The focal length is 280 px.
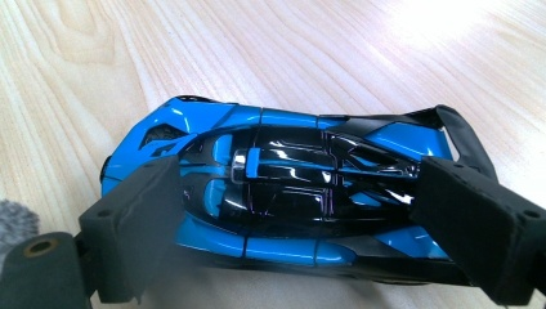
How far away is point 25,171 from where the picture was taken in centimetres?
12.7

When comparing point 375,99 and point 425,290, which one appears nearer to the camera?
point 425,290

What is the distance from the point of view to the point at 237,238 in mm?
95

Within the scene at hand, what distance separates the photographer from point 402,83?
0.540ft

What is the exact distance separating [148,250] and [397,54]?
0.578 feet

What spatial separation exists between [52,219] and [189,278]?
6.5cm

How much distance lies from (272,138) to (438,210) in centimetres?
5.9

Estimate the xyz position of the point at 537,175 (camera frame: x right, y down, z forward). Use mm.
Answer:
(134, 11, 140)

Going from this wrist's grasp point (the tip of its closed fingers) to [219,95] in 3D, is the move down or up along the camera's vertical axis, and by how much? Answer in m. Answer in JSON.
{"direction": "up", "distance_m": 0.038}

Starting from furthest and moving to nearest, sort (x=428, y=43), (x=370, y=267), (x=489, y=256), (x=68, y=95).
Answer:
1. (x=428, y=43)
2. (x=68, y=95)
3. (x=370, y=267)
4. (x=489, y=256)

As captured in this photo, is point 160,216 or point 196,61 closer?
point 160,216

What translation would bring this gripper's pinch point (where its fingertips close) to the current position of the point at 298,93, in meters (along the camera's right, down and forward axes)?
(0.005, -0.041, 0.045)

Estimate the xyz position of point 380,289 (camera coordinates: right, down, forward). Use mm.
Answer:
(43, 54, 112)

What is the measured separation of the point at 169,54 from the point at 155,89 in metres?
0.027

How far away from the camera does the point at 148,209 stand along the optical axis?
0.069 m

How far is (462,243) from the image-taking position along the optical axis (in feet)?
0.222

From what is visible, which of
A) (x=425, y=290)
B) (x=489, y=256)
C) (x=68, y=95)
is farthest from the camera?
(x=68, y=95)

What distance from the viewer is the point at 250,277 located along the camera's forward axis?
0.112 m

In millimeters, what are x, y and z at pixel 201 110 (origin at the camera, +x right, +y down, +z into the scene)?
(-30, -19, 118)

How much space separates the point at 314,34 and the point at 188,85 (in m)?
0.088

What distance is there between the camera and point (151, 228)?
7.0 centimetres

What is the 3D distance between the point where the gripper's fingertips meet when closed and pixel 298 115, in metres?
0.024

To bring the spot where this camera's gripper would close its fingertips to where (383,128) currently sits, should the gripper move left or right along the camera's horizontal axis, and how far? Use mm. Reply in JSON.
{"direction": "right", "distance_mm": 35}

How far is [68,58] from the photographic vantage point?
0.161 meters

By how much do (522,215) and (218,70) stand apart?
0.483 feet

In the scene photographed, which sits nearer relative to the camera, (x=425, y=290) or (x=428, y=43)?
(x=425, y=290)

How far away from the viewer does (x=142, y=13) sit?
18.2 centimetres
